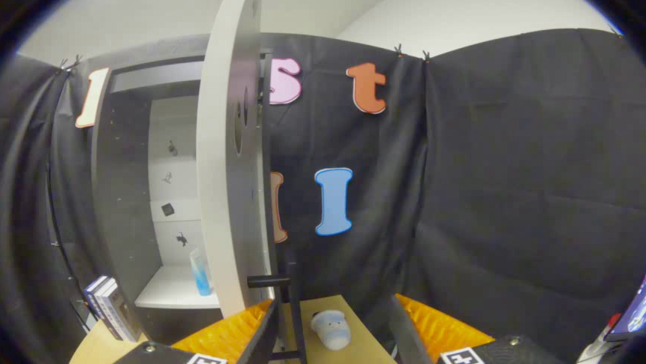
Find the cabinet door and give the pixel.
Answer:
[233,151]

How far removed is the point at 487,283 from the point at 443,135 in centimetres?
64.4

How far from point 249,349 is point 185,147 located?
2.438ft

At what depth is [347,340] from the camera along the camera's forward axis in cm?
62.7

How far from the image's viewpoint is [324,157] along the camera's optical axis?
0.920m

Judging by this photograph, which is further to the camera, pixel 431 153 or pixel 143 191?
pixel 431 153

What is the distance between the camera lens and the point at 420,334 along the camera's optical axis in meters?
0.087

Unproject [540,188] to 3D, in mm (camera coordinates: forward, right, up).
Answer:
(489, 607, 0)

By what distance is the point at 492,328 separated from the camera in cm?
52.9

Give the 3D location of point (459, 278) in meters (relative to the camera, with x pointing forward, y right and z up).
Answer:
(0.731, 0.500, -0.394)

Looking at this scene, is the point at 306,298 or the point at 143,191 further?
the point at 306,298

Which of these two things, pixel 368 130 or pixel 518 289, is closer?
pixel 518 289

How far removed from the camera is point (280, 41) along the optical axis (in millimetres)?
836

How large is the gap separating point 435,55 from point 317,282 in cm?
127.4

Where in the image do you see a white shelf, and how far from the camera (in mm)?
(173, 290), 474 mm

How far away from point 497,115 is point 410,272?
85.4 centimetres

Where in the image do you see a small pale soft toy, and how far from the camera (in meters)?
(331, 329), 0.669 meters

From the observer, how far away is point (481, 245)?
67.1cm

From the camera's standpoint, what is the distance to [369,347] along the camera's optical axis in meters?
0.585

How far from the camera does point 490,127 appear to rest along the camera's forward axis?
2.164 ft
